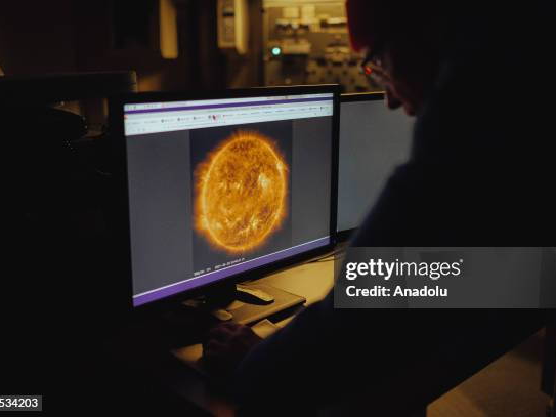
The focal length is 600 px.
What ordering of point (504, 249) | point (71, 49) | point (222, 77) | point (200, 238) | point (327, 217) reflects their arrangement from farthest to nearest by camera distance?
point (222, 77)
point (71, 49)
point (327, 217)
point (200, 238)
point (504, 249)

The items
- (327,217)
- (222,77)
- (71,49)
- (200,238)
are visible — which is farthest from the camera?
(222,77)

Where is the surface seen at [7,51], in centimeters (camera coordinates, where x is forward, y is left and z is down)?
(316, 143, -83)

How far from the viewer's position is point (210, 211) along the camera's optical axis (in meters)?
1.04

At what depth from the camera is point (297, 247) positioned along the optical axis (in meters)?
1.23

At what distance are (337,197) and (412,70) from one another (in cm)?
68

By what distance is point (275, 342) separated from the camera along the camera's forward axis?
709mm

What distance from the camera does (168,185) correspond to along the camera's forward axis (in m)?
0.97

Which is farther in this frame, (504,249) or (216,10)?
(216,10)

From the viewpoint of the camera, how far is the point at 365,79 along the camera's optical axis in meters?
3.49

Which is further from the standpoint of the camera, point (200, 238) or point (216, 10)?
point (216, 10)

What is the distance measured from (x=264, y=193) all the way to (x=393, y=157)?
51 cm

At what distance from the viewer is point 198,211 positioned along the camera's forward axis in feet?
3.35

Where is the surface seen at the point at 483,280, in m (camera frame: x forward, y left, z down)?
(0.68, -0.23, 0.08)

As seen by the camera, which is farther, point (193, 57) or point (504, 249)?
point (193, 57)

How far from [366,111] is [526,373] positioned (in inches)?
54.8

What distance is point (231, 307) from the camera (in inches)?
44.7

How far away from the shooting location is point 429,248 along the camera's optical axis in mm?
579

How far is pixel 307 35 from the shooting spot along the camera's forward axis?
3.57 meters

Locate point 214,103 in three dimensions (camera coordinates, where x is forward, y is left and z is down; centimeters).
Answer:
(100, 11, -17)

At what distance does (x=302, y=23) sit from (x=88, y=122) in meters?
2.51

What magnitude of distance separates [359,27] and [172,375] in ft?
1.91

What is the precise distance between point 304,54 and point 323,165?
99.3 inches
